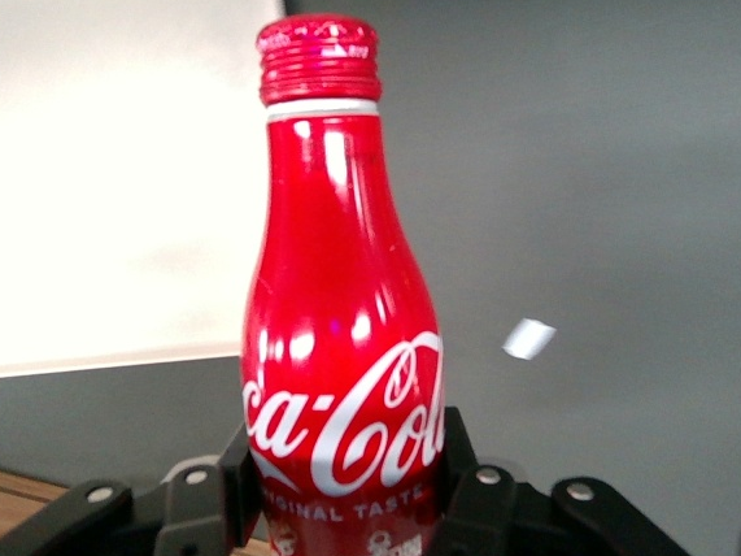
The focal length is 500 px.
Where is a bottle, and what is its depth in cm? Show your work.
Location: (344, 394)
Endpoints: (250, 295), (426, 290)
Span in the image = √((426 − 250)² + (295 − 290)²) = 176 px
Actual span ≈ 4.0 cm
Depth = focal length × actual span / span in the image = 500 × 4.0 / 176 = 11.4 cm
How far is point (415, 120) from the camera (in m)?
0.30
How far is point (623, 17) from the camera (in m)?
0.29
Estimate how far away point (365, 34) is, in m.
0.11
